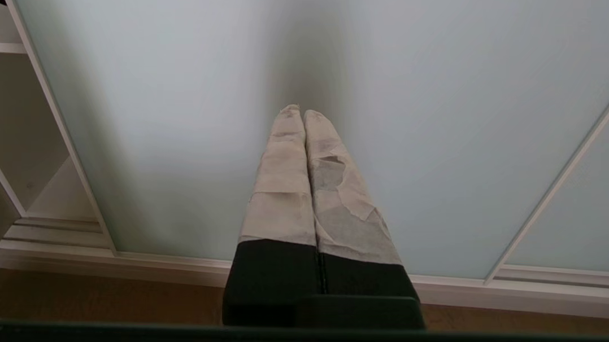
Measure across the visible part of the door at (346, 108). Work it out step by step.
True size ≈ 79.9 cm
Opposite edges: (60, 108), (604, 108)
Apparent size = 604 - 60 = 544 px
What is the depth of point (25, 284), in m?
0.813
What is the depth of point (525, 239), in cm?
70.1
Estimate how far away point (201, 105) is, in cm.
54.1
